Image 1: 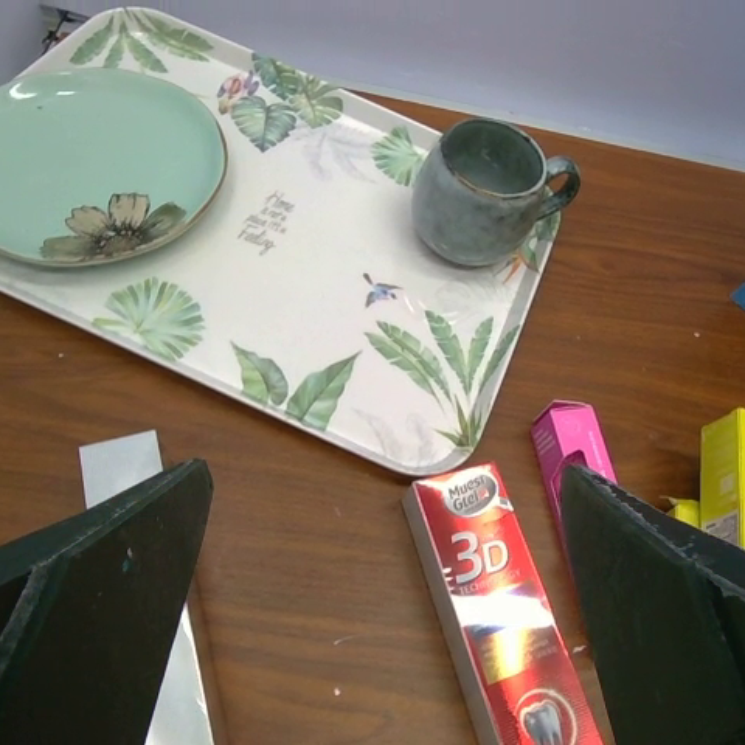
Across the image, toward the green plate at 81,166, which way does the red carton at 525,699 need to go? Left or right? left
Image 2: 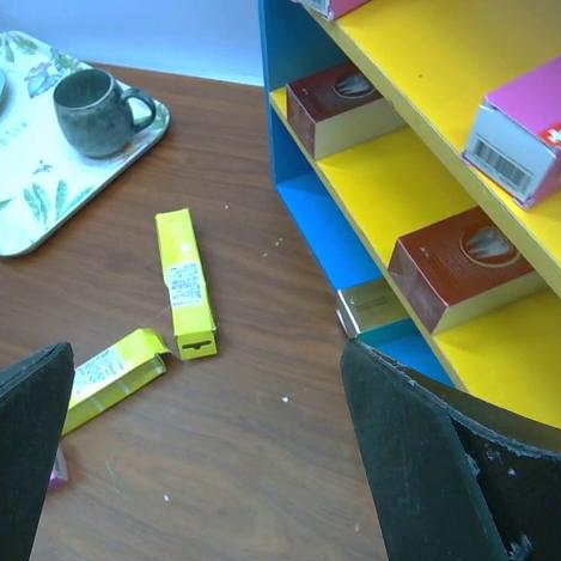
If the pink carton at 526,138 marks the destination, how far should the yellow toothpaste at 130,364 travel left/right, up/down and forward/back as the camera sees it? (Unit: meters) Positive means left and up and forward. -0.192, +0.124, -0.280
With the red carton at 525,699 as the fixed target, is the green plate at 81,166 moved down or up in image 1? down
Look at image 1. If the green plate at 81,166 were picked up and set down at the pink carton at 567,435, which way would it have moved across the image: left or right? right
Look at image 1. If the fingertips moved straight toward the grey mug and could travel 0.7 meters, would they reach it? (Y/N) Y
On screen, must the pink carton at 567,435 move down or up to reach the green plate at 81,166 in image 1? up
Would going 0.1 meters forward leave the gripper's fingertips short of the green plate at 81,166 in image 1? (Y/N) Y
